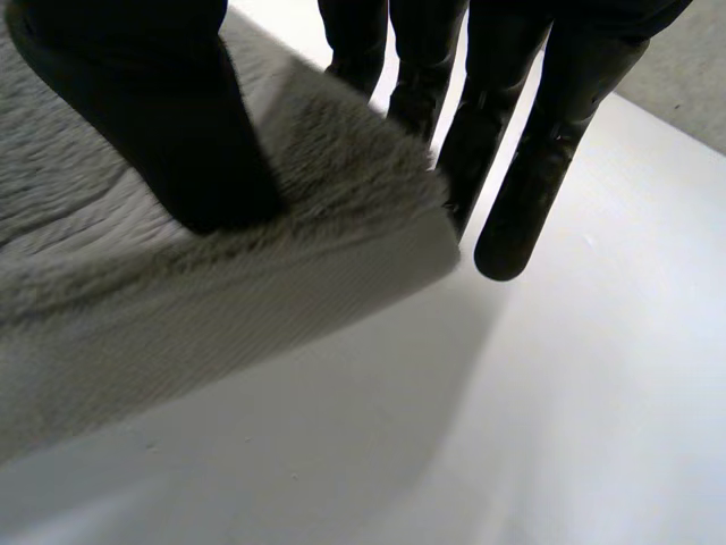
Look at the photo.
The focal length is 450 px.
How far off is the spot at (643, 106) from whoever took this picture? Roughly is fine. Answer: 516 mm
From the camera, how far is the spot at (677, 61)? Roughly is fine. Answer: 480 mm
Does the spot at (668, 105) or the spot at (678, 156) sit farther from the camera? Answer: the spot at (668, 105)
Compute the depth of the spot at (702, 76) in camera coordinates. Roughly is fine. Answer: 475 mm
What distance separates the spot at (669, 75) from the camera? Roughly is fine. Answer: 490 mm
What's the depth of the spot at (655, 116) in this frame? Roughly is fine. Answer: 514 mm
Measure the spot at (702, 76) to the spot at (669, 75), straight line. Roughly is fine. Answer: 30 mm
